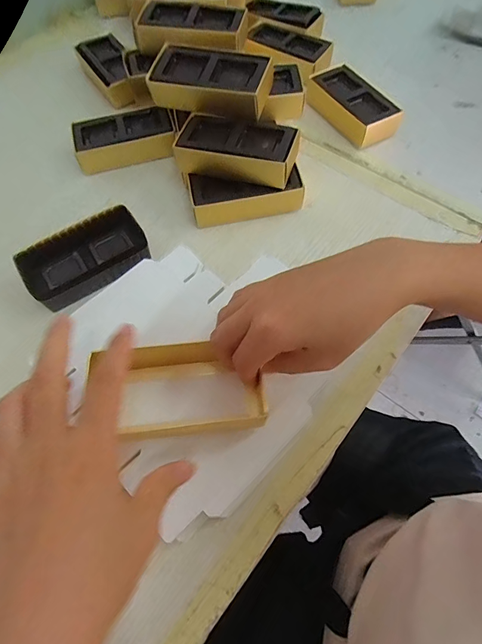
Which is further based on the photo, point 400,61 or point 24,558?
point 400,61

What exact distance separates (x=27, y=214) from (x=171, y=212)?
15.5 cm

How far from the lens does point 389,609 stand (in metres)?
0.286

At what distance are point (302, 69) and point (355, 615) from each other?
59.6 cm

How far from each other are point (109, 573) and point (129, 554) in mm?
10

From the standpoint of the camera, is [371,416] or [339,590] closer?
[339,590]

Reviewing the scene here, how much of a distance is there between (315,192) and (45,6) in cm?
54.8

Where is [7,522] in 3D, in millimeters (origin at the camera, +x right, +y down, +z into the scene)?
(-97, 83, 158)

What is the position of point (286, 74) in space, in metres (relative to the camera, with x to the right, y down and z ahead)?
(0.050, -0.274, 0.423)

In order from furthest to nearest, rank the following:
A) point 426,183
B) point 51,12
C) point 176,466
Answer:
point 51,12 > point 426,183 > point 176,466

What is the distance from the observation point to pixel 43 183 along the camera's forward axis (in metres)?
0.438

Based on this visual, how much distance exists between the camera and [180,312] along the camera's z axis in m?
0.320

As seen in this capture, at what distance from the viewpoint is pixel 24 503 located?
0.527 feet

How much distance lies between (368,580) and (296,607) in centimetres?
15.0

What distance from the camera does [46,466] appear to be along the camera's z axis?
16.7 centimetres

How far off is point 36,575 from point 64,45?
27.17 inches

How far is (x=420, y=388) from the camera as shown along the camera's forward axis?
106.1cm

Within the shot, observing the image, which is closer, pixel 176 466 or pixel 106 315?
pixel 176 466

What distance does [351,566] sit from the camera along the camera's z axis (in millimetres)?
363

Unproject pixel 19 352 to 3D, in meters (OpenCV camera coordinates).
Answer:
(-0.203, 0.028, 0.350)

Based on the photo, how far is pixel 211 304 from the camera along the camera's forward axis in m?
0.323

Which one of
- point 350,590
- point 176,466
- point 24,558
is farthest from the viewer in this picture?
point 350,590

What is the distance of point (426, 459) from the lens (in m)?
0.468
